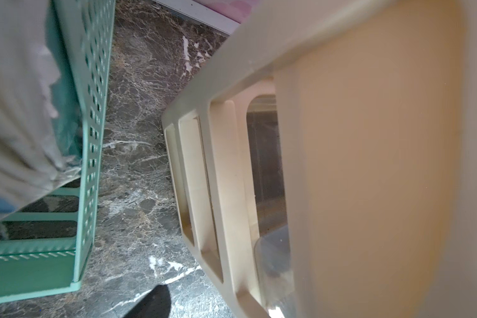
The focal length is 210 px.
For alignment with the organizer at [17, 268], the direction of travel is left.
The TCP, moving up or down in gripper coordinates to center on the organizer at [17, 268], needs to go 0.050 metres down.
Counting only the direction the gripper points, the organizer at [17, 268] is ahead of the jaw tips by 0.058 metres.
